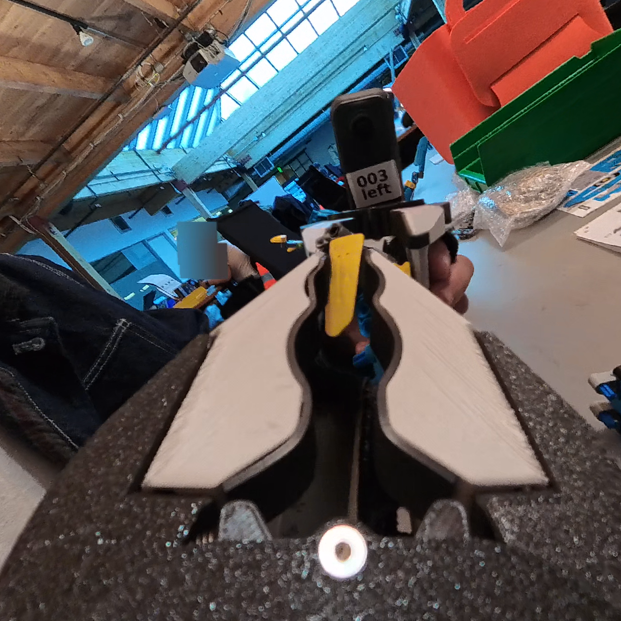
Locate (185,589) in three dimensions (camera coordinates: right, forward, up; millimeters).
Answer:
(-14, 51, -33)

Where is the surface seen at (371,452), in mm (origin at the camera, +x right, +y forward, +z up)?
(52, 319, -112)

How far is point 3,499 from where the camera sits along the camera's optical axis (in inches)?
12.32

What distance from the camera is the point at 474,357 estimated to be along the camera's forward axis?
85 mm

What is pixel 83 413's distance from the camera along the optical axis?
0.379 meters

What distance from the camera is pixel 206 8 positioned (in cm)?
446.1

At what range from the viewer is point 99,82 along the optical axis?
4.686m

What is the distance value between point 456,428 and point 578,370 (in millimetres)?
225

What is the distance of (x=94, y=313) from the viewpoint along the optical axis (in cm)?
40.8

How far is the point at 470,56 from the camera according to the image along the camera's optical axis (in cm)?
64.8

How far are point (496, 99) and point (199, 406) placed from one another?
2.639ft

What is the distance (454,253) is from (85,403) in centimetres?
34.1

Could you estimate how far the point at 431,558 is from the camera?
0.051m

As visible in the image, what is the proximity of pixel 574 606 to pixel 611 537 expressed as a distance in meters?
0.015

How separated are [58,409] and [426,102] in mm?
865

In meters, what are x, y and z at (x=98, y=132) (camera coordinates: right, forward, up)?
(-2.527, 5.086, 2.183)

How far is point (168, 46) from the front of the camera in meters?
4.641
